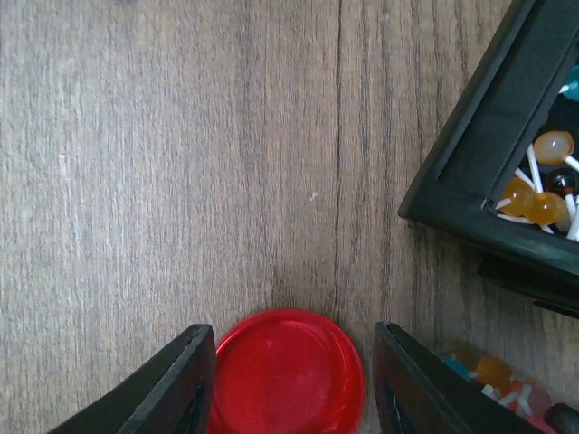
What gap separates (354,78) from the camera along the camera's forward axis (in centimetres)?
15.3

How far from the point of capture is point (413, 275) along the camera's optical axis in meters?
0.156

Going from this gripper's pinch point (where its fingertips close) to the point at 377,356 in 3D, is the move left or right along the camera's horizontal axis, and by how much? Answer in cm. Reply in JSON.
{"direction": "right", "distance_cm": 2.2}

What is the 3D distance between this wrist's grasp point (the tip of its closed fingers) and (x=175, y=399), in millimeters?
37

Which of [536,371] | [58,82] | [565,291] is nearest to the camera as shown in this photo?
[565,291]

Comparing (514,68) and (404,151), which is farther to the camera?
(404,151)

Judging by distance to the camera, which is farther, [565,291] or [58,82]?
[58,82]

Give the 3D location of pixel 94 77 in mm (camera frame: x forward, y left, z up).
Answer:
(142, 78, 57)

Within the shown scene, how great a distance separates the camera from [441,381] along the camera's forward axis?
62mm

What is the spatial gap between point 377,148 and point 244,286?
8.2cm

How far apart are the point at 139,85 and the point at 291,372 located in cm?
13.2

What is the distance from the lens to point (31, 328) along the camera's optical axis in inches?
5.46

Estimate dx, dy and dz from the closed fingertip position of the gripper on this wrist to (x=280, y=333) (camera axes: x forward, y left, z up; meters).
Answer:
(0.046, 0.005, -0.012)

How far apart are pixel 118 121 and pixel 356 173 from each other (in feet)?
0.332

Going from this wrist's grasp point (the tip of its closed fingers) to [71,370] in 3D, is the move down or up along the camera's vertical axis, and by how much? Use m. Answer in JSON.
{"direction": "down", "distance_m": 0.027}

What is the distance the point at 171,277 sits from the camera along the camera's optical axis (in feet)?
0.475

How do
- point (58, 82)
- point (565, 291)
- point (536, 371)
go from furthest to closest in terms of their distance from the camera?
1. point (536, 371)
2. point (58, 82)
3. point (565, 291)

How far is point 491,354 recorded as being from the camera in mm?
160

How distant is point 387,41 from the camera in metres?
0.155

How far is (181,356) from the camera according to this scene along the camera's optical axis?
72mm

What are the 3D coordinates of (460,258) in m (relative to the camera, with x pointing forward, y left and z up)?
(0.158, -0.078, -0.019)

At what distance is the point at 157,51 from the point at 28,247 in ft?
0.310

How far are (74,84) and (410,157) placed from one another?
5.65 inches

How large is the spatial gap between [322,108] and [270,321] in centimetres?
9.2

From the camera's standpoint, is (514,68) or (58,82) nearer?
(514,68)

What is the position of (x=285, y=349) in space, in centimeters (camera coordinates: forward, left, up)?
(14.2, 0.1, -5.3)

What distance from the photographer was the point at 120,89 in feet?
0.468
